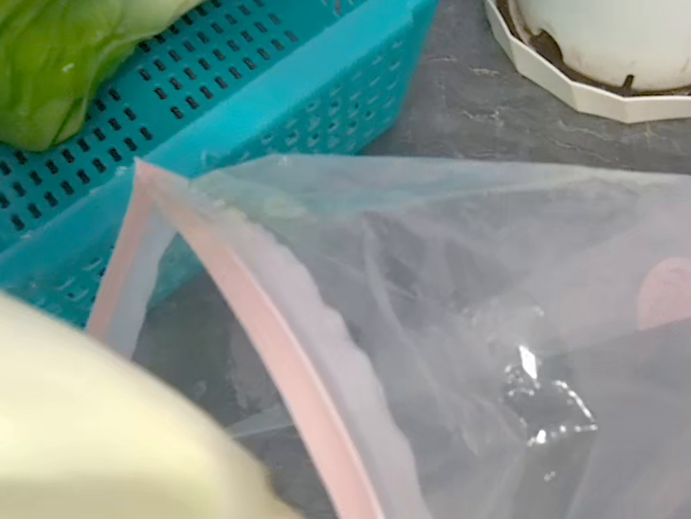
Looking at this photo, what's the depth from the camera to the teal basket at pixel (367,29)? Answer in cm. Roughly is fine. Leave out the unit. 22
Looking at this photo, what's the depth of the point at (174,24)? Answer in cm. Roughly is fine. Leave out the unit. 38
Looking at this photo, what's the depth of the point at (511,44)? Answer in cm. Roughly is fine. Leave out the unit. 33
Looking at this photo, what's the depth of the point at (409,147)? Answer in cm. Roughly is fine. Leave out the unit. 33
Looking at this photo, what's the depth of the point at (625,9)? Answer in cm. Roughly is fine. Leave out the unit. 28
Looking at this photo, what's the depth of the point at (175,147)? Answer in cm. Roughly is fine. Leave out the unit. 21
